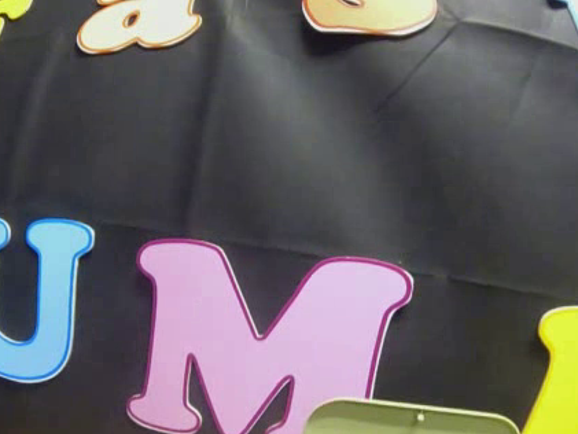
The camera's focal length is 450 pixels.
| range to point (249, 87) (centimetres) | 57.9 |
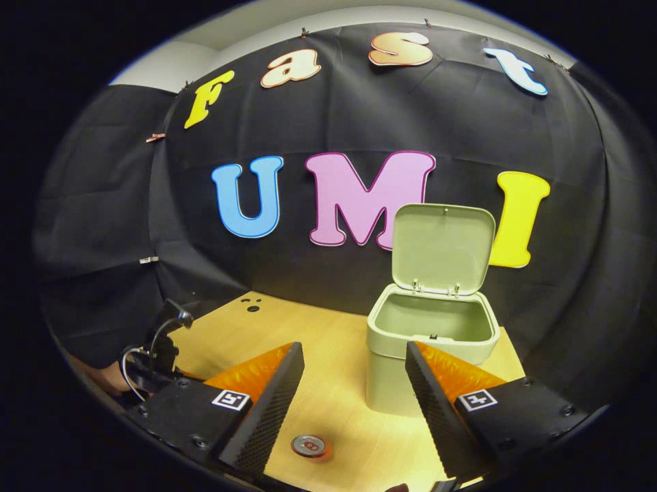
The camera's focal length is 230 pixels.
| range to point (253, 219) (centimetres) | 72.9 |
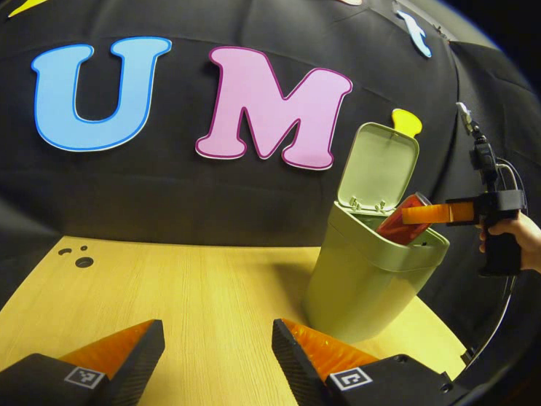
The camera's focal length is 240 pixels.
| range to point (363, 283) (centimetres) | 33.3 |
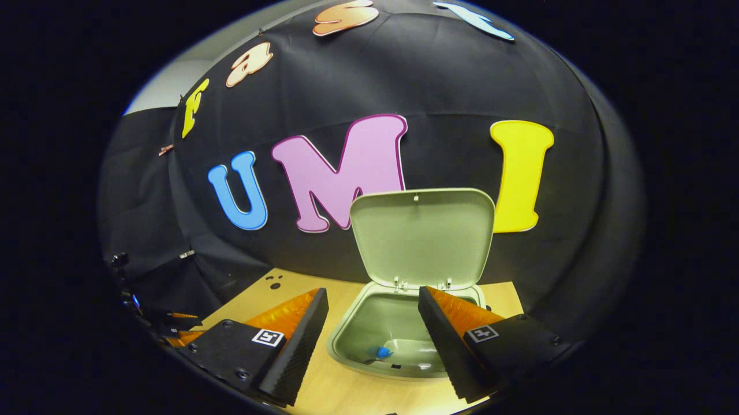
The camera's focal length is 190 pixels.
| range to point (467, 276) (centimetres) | 24.5 |
